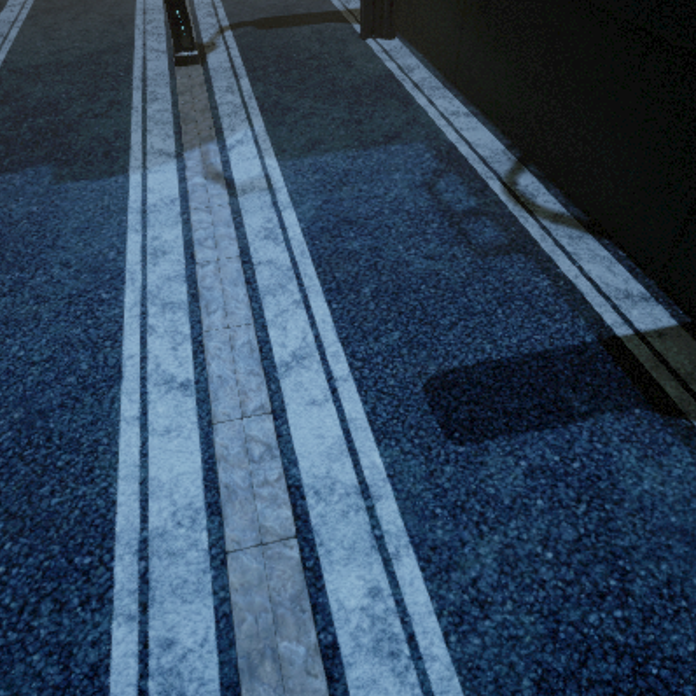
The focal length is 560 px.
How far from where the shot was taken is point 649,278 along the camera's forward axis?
21.5 ft

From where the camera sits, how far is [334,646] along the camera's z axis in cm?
385

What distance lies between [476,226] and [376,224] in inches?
50.8

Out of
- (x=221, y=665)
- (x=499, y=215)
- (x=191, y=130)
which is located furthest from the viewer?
(x=191, y=130)

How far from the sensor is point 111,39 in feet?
42.0

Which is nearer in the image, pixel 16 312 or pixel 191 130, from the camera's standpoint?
pixel 16 312

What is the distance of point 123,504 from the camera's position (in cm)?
454

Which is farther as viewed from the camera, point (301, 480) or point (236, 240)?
point (236, 240)

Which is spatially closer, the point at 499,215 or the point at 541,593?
the point at 541,593

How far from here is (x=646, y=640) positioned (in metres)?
3.87

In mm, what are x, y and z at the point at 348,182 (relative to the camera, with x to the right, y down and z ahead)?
(-2, -2401, 8132)

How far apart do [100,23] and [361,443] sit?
13936 millimetres

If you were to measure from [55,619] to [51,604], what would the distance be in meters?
0.13

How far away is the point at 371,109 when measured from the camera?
990 centimetres

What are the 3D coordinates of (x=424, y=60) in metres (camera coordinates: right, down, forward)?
(1.54, -5.90, 11.54)

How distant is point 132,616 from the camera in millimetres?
3938

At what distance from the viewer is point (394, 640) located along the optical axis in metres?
3.85

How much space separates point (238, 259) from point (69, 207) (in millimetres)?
2889

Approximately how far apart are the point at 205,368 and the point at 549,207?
16.6 feet

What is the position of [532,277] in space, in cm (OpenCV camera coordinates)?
(213, -82, 659)

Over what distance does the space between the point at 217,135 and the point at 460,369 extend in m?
6.25

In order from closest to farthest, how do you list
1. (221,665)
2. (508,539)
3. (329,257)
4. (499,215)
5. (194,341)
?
(221,665), (508,539), (194,341), (329,257), (499,215)

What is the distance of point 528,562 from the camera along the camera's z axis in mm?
4237
